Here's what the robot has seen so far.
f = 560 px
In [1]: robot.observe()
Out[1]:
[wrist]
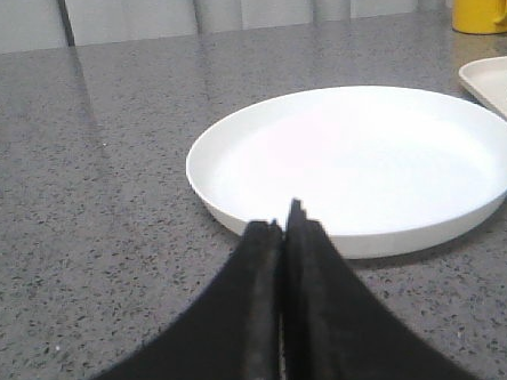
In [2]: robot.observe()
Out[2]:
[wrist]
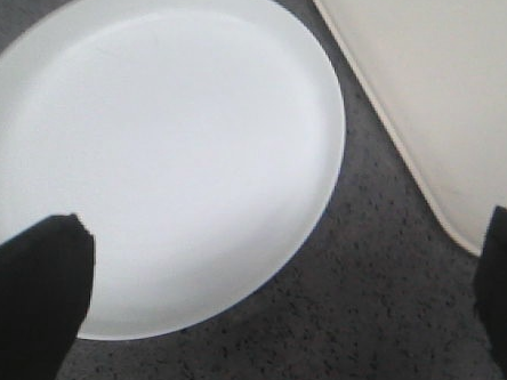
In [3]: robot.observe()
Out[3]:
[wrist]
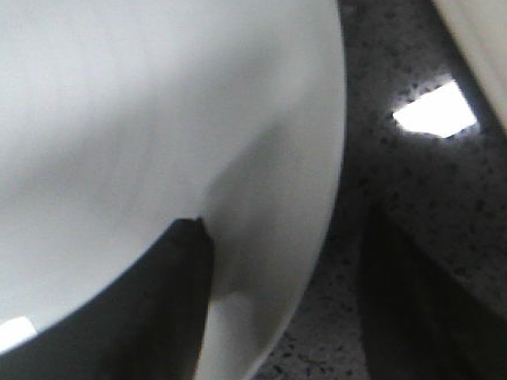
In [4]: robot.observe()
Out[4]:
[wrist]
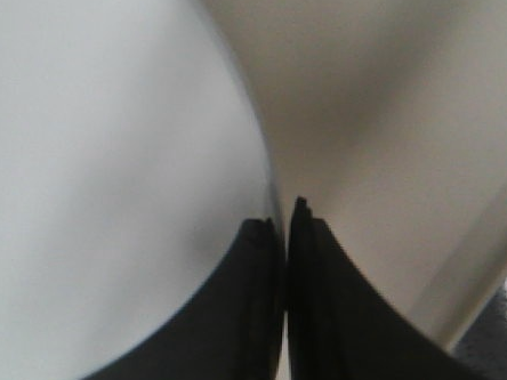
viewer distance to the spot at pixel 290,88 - 9 inches
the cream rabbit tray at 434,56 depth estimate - 8 inches
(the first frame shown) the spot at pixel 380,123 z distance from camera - 15 inches
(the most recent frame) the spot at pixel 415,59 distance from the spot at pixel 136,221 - 5 inches
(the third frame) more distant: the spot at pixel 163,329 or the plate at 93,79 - the plate at 93,79
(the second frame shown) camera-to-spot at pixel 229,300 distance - 9 inches
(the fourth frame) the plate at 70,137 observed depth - 6 inches
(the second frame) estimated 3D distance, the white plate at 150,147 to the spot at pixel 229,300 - 4 inches
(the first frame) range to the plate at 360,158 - 14 inches
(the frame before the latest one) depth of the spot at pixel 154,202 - 5 inches
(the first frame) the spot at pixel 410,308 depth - 9 inches
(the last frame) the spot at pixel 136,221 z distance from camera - 6 inches
